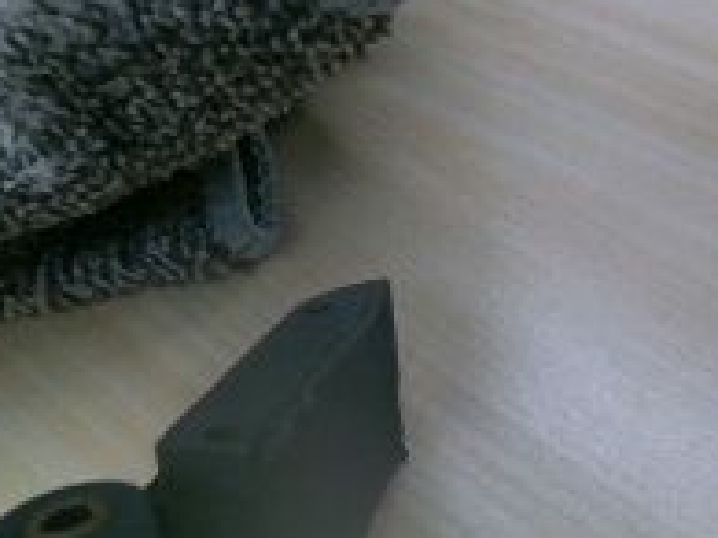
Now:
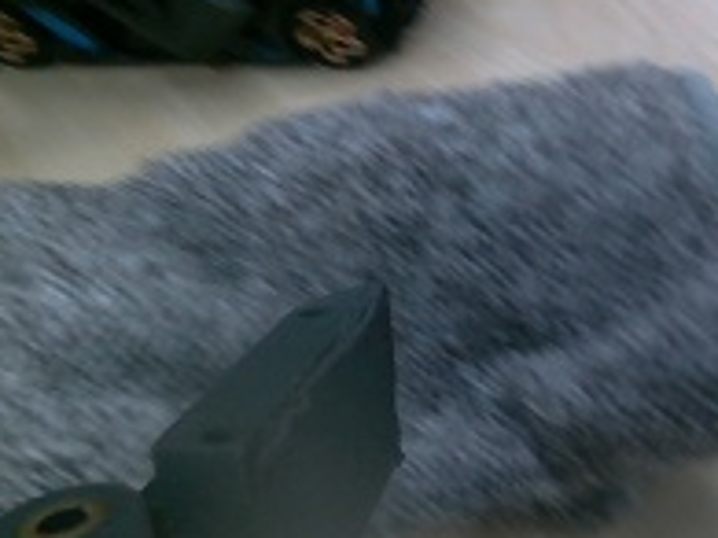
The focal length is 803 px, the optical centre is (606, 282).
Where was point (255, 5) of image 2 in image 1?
moved
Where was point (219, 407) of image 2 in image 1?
on the gripper
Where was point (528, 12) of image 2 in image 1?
out of view
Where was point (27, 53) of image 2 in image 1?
out of view
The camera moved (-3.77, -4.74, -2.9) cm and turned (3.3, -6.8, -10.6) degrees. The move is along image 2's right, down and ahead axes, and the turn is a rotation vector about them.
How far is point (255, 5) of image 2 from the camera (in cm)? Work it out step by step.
In image 1: it moved, so can't triangulate
Estimated depth: about 20.7 cm
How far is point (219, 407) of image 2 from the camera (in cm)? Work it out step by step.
In image 1: it moves with the camera, so can't triangulate
Estimated depth: about 6.6 cm
